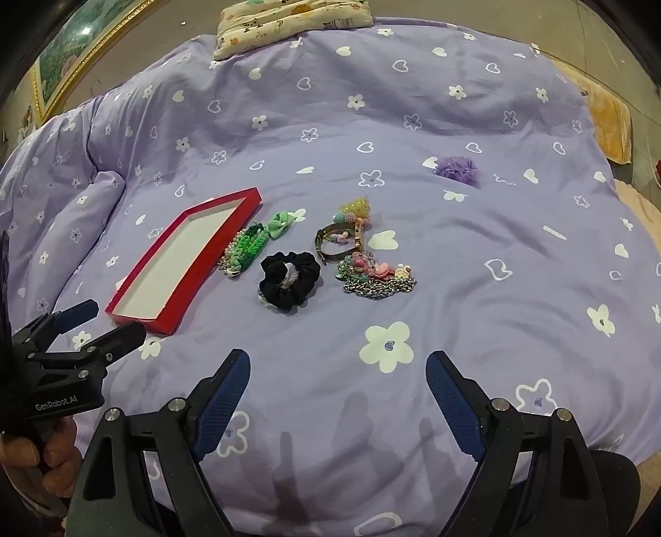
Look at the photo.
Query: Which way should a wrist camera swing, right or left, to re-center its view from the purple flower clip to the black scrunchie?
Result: Left.
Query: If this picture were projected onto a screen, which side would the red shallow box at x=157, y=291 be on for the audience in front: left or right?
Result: Left.
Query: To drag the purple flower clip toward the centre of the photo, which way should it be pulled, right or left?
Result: Left.
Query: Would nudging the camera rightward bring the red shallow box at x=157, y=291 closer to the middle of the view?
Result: No.
